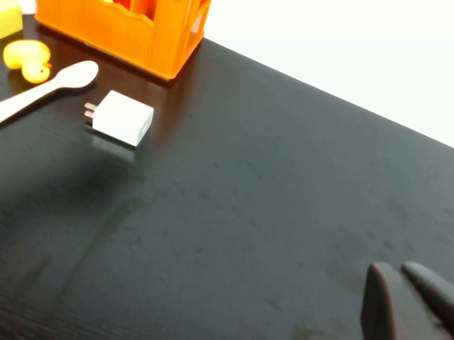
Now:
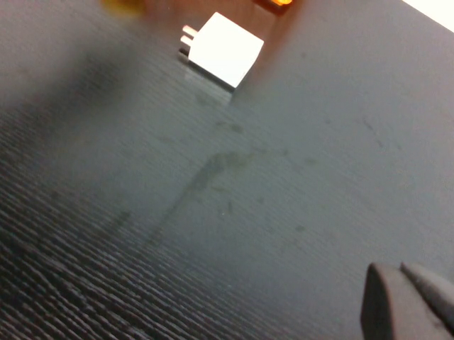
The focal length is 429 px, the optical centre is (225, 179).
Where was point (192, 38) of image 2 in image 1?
[93, 111]
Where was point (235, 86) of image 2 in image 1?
[136, 145]
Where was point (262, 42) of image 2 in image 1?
[152, 108]
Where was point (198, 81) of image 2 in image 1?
[103, 145]
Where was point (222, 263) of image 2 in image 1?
[136, 286]
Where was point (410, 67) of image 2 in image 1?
[279, 116]
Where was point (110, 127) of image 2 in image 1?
[28, 190]
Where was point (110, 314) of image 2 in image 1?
out of view
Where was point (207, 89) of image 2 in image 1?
[112, 151]
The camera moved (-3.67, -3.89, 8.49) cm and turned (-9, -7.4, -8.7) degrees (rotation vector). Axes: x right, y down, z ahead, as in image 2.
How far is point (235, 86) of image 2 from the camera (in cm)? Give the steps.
In image 1: (136, 145)
Lens distortion: small
Without the rotation = (136, 145) rotated by (9, 7.4, 8.7) degrees = (202, 68)
Parallax in x = 202 - 235 = -33 px
Pixels from centre = 202 - 225 = -23 px
Depth = (focal length × move right - pixels from centre × move ahead) / parallax = (429 × (-3.67) - (-23) × 8.49) / (-33) = (-1574.43 - (-195.27)) / (-33) = -1379.16 / (-33) = 41.8 cm
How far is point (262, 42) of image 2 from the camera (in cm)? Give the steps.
In image 1: (152, 108)
Lens distortion: small
Without the rotation = (152, 108) rotated by (9, 7.4, 8.7) degrees = (223, 31)
Parallax in x = 223 - 262 = -39 px
Pixels from centre = 223 - 225 = -2 px
Depth = (focal length × move right - pixels from centre × move ahead) / parallax = (429 × (-3.67) - (-2) × 8.49) / (-39) = (-1574.43 - (-16.98)) / (-39) = -1557.45 / (-39) = 39.9 cm
